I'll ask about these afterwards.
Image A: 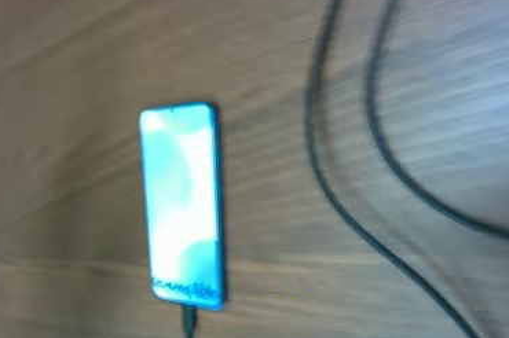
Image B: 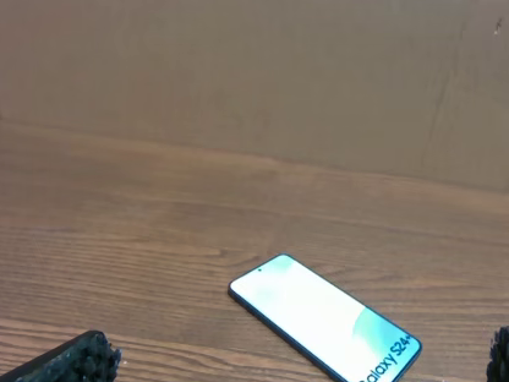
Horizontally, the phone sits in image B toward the right.
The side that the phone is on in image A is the left.
